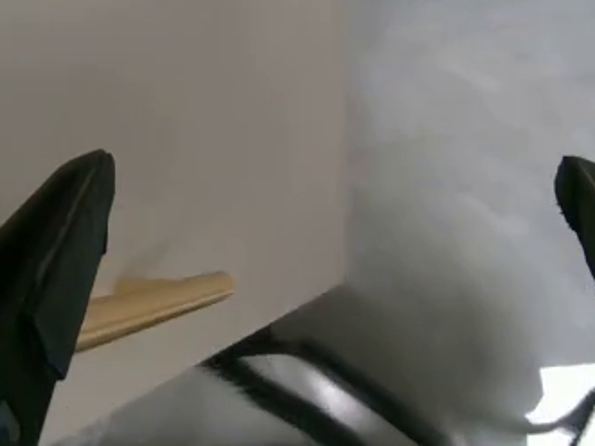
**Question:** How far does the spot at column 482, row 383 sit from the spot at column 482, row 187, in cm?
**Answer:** 25.2 centimeters

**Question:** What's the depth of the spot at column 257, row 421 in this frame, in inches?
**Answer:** 22.0 inches

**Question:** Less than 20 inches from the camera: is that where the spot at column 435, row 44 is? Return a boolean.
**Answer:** false

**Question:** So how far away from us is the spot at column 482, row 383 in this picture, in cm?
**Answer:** 77.1 centimeters

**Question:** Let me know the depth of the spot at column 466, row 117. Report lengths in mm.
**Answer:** 756 millimeters

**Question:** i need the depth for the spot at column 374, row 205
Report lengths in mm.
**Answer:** 785 millimeters

